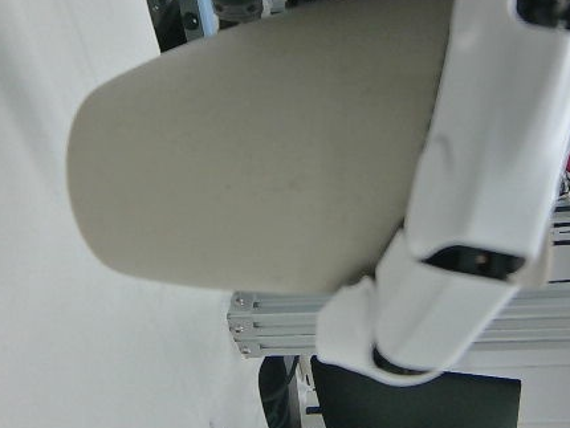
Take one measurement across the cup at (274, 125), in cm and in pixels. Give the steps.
Real size ≈ 5.7 cm
Endpoints: (245, 25), (324, 292)
Size in pixels = sqrt((324 - 245)^2 + (292 - 25)^2) = 278 px
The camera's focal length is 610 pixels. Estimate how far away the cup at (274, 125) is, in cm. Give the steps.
Distance = focal length * real size / size in pixels = 610 * 5.7 / 278 = 12.5 cm
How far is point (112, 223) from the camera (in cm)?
13.5
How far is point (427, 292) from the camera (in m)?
0.10
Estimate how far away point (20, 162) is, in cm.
30.8
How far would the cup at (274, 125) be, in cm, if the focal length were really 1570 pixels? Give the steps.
Distance = focal length * real size / size in pixels = 1570 * 5.7 / 278 = 32.2 cm
